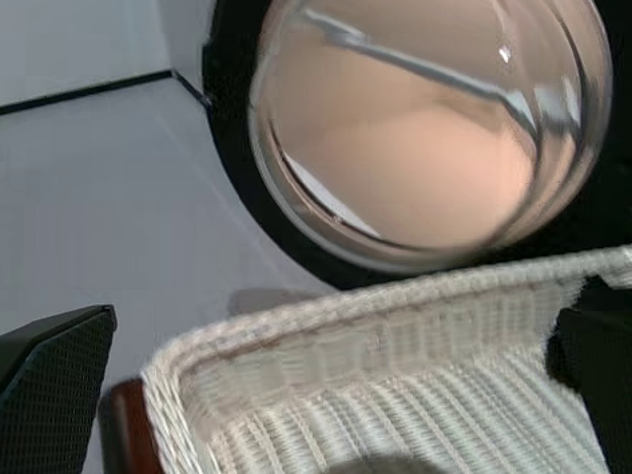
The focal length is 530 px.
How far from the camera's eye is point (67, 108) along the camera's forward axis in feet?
5.12

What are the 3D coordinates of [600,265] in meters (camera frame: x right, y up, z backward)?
(0.183, -0.019, -0.348)

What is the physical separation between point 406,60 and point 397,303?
196 millimetres

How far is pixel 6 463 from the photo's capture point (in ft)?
0.21

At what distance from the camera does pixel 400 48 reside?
1.310 feet

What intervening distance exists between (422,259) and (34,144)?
1.28m

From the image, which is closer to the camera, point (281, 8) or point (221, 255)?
point (281, 8)

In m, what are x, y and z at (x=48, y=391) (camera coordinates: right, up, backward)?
(-0.042, -0.024, -0.078)

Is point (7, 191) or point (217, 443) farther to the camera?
point (7, 191)

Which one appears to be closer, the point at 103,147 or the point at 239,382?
the point at 239,382

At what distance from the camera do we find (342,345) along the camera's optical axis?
11.74 inches

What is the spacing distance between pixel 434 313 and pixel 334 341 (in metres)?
0.07

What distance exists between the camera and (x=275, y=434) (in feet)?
0.96

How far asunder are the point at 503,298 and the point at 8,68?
1649mm

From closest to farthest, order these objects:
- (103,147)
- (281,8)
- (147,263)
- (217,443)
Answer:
(217,443)
(281,8)
(147,263)
(103,147)

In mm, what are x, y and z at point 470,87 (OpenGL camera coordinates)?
(110, 107, -392)

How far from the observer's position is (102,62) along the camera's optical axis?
1621mm

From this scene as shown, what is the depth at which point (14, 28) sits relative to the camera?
1.47 m

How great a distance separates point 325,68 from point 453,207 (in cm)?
15.1

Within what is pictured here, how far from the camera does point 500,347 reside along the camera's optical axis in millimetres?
349

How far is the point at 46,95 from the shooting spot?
1603 mm

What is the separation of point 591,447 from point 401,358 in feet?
0.42

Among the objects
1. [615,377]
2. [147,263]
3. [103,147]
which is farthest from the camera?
[103,147]
